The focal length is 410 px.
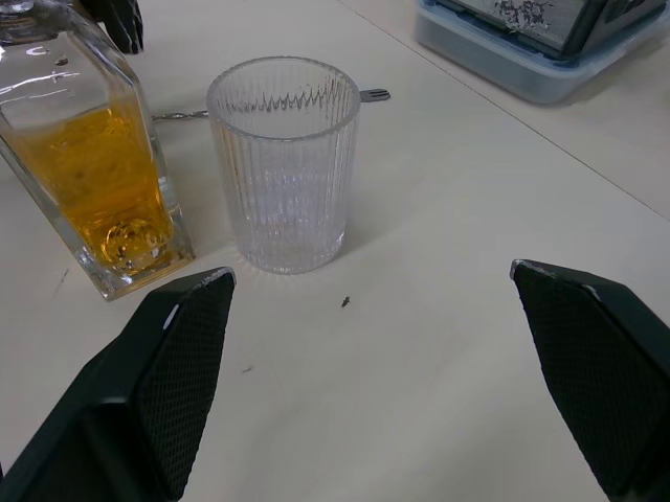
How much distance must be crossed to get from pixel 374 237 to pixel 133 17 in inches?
6.81

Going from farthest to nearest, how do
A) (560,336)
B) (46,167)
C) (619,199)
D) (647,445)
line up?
(619,199), (46,167), (560,336), (647,445)

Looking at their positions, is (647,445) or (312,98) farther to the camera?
(312,98)

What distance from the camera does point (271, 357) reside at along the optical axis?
207mm

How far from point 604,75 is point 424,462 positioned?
42.4 centimetres

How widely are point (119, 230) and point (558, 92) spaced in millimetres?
355

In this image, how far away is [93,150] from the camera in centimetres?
16.6

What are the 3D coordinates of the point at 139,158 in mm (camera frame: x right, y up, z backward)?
(-86, 38, -181)

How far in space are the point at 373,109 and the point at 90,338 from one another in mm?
265

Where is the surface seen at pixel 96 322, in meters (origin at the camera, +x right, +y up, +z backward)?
(-0.124, -0.041, -0.211)

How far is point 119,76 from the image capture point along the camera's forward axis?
0.511 ft

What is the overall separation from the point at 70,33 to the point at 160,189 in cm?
7.2

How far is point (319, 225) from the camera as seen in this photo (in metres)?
0.215

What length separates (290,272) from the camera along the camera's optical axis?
23.7cm

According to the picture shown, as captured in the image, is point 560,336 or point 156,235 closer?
point 560,336

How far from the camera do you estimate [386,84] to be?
0.374 metres

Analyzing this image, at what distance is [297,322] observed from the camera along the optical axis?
220mm

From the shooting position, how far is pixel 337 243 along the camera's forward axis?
24.2 centimetres

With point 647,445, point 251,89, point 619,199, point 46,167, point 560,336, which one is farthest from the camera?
point 619,199

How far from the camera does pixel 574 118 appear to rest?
1.178 feet

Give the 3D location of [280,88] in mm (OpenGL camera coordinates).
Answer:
(-28, 80, -211)

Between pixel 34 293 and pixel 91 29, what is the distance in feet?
0.463
